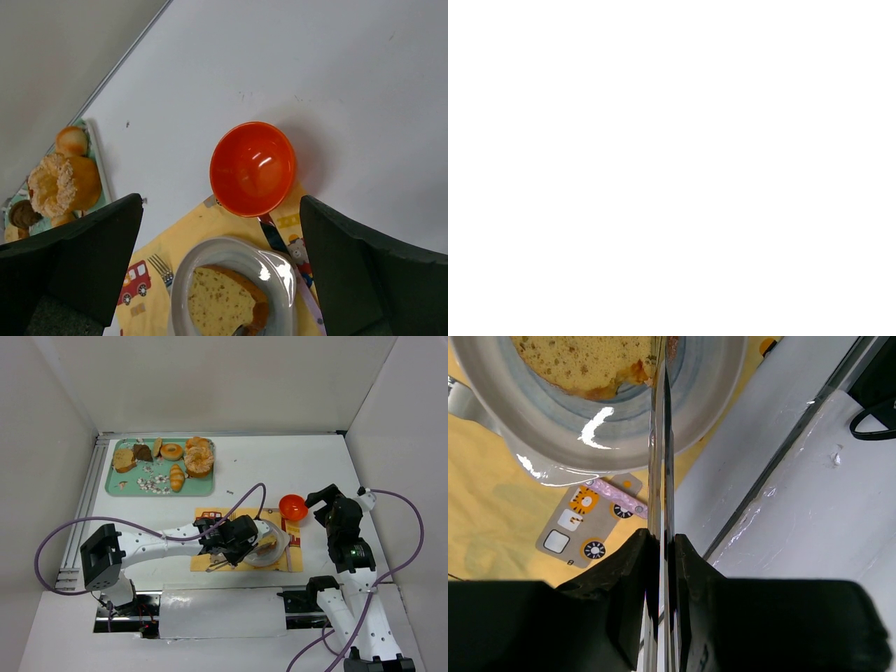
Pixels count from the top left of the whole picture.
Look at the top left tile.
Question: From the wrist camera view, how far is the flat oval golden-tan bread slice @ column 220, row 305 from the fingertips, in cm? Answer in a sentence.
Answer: The flat oval golden-tan bread slice @ column 220, row 305 sits 23.9 cm from the gripper's fingertips.

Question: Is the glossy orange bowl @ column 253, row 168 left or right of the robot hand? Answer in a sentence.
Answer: Horizontally, the glossy orange bowl @ column 253, row 168 is offset from the gripper to the right.

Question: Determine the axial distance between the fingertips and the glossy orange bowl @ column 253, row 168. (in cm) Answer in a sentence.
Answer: In the pointing direction, the distance still to close between the jaws and the glossy orange bowl @ column 253, row 168 is 13.9 cm.

